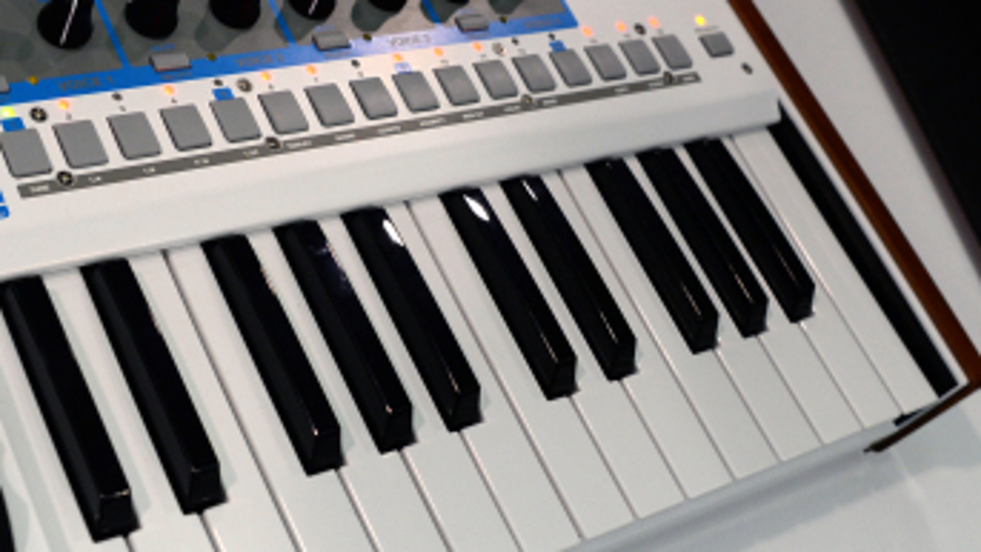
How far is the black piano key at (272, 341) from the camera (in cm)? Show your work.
Endpoints: (223, 237), (332, 471)
True size ≈ 8.1 cm
Size in the image = √((332 − 223)² + (471 − 237)²) = 258 px
Focal length ≈ 1430 px
Distance = focal length × true size / size in the image = 1430 × 8.1 / 258 = 44.9 cm
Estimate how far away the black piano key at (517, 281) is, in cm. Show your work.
Endpoints: (457, 191), (570, 396)
True size ≈ 8.1 cm
Size in the image = √((570 − 457)² + (396 − 191)²) = 234 px
Distance = focal length × true size / size in the image = 1430 × 8.1 / 234 = 49.5 cm
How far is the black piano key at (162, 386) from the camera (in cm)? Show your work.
Endpoints: (104, 261), (211, 507)
True size ≈ 7.9 cm
Size in the image = √((211 − 104)² + (507 − 261)²) = 268 px
Distance = focal length × true size / size in the image = 1430 × 7.9 / 268 = 42.2 cm
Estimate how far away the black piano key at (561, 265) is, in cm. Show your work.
Endpoints: (520, 177), (631, 374)
True size ≈ 8.1 cm
Size in the image = √((631 − 520)² + (374 − 177)²) = 226 px
Distance = focal length × true size / size in the image = 1430 × 8.1 / 226 = 51.3 cm
